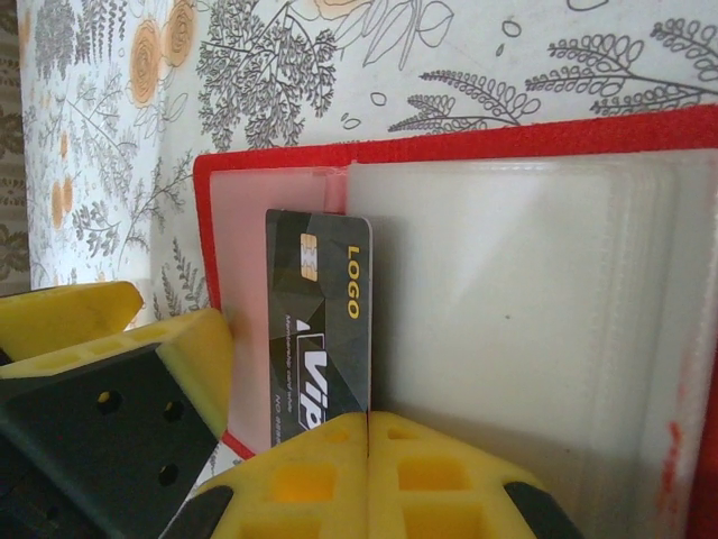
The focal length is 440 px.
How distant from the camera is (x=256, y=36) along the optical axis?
5.64 inches

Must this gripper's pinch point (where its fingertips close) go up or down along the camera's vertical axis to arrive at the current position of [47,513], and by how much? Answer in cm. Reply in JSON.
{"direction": "down", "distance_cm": 2.2}

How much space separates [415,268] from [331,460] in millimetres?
41

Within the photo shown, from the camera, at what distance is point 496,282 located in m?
0.08

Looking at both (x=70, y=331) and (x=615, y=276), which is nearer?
(x=615, y=276)

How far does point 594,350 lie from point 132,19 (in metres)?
0.26

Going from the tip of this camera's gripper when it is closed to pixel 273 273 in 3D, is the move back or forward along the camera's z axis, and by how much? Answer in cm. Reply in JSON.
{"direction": "forward", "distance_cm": 2.9}

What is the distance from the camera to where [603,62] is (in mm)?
72

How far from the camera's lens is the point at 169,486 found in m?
0.12

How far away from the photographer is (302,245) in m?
0.11

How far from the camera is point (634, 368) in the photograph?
0.07 meters

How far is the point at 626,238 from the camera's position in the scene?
64 millimetres

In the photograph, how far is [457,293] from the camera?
86 mm

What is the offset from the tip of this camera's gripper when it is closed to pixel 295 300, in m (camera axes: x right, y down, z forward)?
(-0.019, -0.027, 0.021)

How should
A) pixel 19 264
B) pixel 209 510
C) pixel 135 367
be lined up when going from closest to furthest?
pixel 209 510 < pixel 135 367 < pixel 19 264

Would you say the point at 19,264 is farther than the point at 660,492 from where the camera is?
Yes

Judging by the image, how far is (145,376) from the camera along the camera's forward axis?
0.375 ft

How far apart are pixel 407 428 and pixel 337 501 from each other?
0.082 feet

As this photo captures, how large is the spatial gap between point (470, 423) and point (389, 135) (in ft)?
0.22

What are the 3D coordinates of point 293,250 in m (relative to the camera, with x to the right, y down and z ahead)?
(-0.018, -0.005, 0.113)

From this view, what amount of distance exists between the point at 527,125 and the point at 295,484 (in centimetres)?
7.5

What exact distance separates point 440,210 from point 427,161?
0.01 meters

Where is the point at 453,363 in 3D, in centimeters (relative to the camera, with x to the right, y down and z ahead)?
(1.9, 1.9, 8.9)

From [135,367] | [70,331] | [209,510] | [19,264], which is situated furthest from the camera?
[19,264]

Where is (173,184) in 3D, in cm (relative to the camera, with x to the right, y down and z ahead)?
(-8.4, -3.8, 19.5)

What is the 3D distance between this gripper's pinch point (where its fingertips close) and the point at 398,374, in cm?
1.5

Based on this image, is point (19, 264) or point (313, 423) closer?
point (313, 423)
